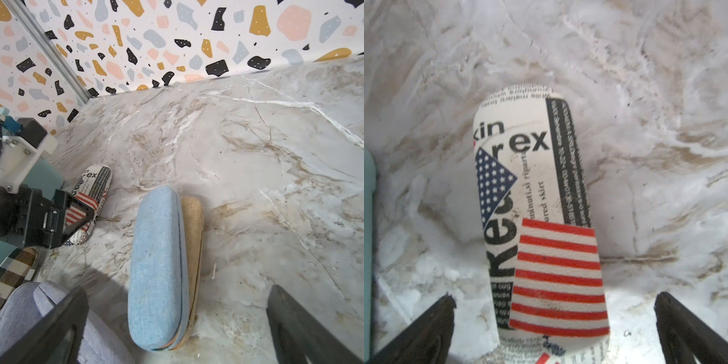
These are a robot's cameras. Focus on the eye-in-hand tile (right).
**how far do I still have to push forward to be even with the newsprint case at (534, 195)**
roughly 3.5 centimeters

**Horizontal and vertical move so the jaws point at the newsprint case at (534, 195)?**
left by 1.1 centimeters, up by 3.5 centimeters

